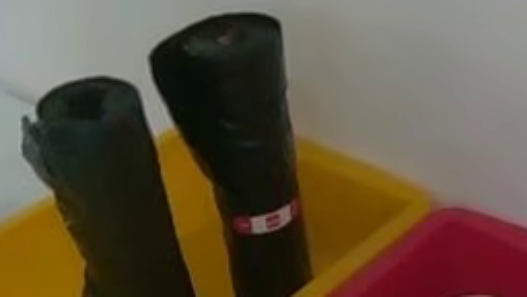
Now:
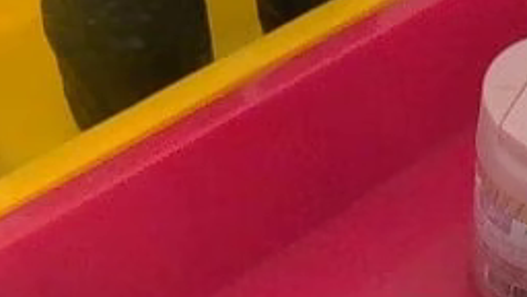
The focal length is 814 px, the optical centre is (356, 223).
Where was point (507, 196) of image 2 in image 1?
out of view
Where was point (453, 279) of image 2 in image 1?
out of view
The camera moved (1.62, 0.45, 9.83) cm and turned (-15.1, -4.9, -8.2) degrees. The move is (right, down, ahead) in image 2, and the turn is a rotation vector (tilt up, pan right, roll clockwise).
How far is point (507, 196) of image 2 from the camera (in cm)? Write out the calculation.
Same point in image 1: out of view, so can't triangulate
Estimated depth ≈ 21.6 cm
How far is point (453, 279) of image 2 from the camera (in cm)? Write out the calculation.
Same point in image 1: out of view, so can't triangulate
Estimated depth ≈ 27.2 cm
